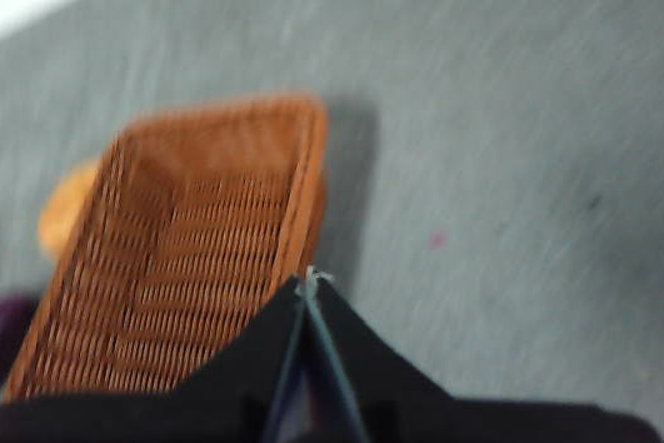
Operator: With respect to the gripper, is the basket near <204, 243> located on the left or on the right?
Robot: Left
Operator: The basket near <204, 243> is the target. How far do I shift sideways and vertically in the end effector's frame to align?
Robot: Left by 7.6 cm / down by 11.5 cm
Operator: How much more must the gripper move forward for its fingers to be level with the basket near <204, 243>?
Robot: About 24.1 cm
